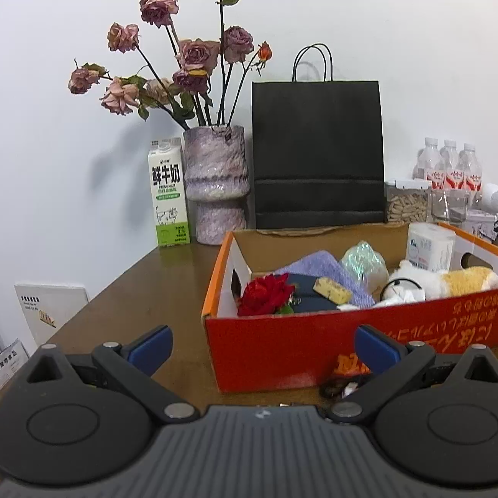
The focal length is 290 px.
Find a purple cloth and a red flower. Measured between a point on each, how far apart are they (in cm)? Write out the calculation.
Purple cloth: at (320, 263), depth ≈ 36.6 cm
Red flower: at (265, 294), depth ≈ 23.6 cm
Offset in the image plane ≈ 7.5 cm
Depth offset = 36.6 − 23.6 = 13.0 cm
Straight-line distance = √(offset in the image plane² + depth offset²) = √(7.5² + 13.0²) = 15.0 cm
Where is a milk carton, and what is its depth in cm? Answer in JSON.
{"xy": [165, 161], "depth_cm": 55.1}
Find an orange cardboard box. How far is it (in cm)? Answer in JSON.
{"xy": [269, 351], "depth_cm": 18.4}
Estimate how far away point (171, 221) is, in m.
0.59
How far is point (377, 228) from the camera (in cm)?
39.2
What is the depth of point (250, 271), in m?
0.40
